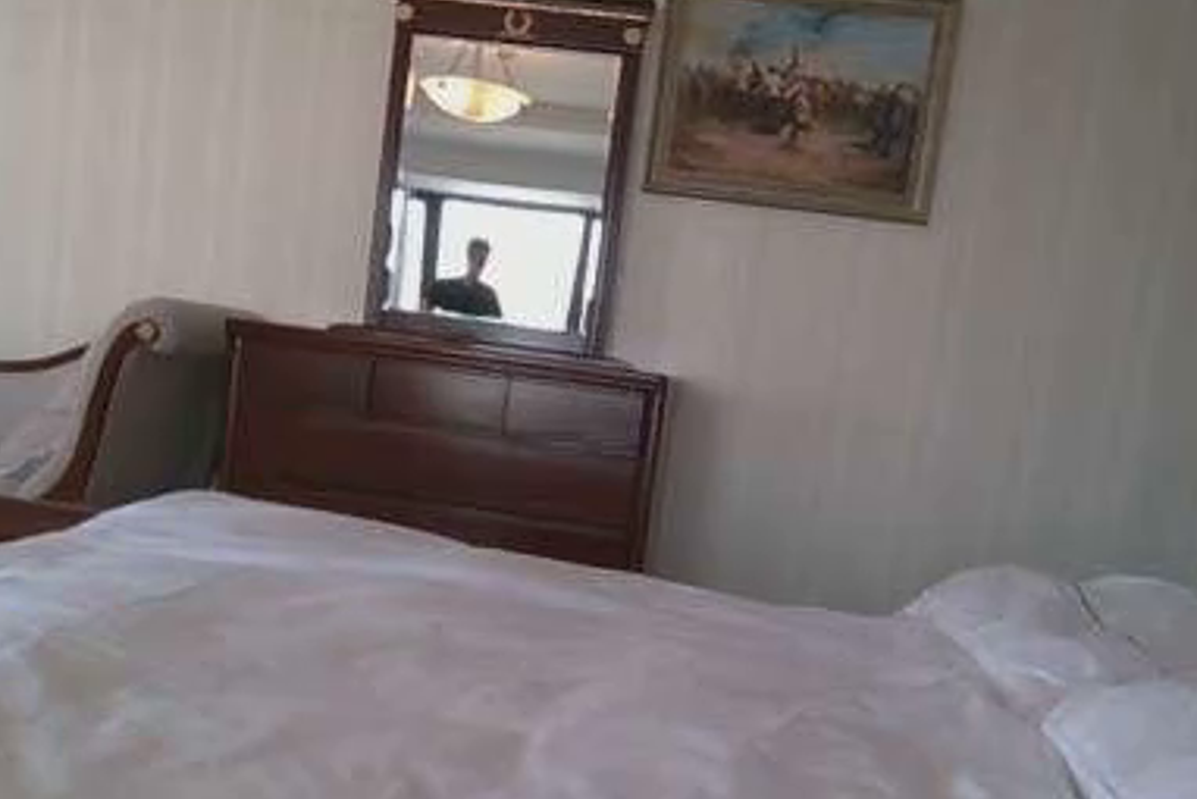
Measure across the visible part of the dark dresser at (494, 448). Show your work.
Actual size ≈ 112.0 cm
Edge pixels: (231, 412), (653, 470)
Apparent size = sqrt((653 - 231)^2 + (470 - 412)^2) = 426 px
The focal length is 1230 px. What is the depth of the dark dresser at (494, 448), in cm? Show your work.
Distance = focal length * actual size / apparent size = 1230 * 112.0 / 426 = 323.4 cm
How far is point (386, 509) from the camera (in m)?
3.209
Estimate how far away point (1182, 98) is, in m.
3.270
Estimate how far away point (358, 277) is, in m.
3.612
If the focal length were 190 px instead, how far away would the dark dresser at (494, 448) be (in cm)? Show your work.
Distance = focal length * actual size / apparent size = 190 * 112.0 / 426 = 50.0 cm
